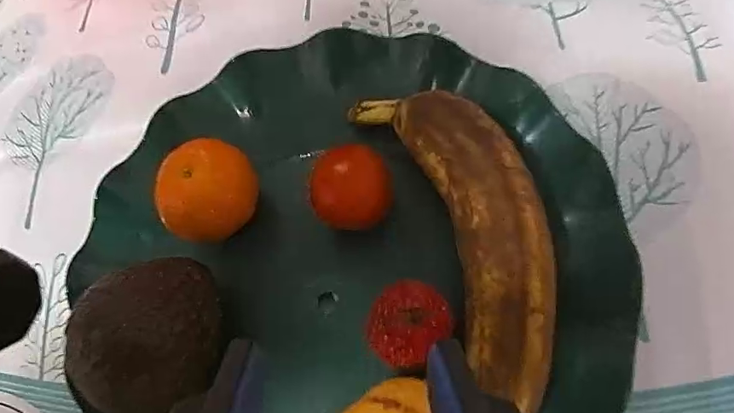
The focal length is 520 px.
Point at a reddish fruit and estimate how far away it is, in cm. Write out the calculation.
Position in the image: (410, 317)
Edge pixels: (377, 355), (438, 291)
Apparent size = √((438 − 377)² + (355 − 291)²) = 88 px
True size ≈ 3.1 cm
Depth = focal length × true size ÷ apparent size = 520 × 3.1 ÷ 88 = 18.3 cm
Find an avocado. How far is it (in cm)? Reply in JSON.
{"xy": [145, 333], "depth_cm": 17.0}
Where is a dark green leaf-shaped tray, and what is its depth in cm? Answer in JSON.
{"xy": [301, 283], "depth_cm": 21.7}
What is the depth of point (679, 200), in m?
0.199
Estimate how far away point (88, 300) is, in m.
0.180
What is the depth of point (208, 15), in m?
0.303
